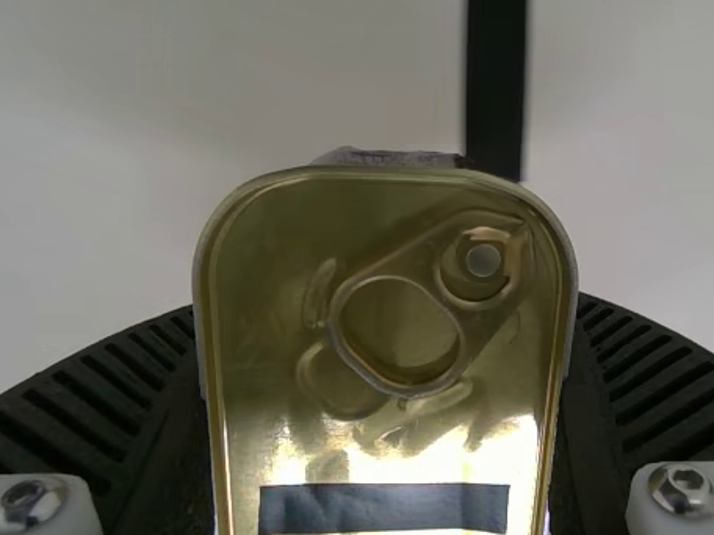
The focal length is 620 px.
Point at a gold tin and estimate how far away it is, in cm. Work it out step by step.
Position in the image: (389, 409)
Edges: (209, 403), (558, 403)
Size in pixels = 558 − 209 = 349 px
True size ≈ 5.0 cm
Distance from the camera = focal length × true size / size in pixels = 620 × 5.0 / 349 = 8.9 cm
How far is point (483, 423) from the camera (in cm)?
9.0
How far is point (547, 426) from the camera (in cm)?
9.1
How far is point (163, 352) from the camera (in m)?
0.096
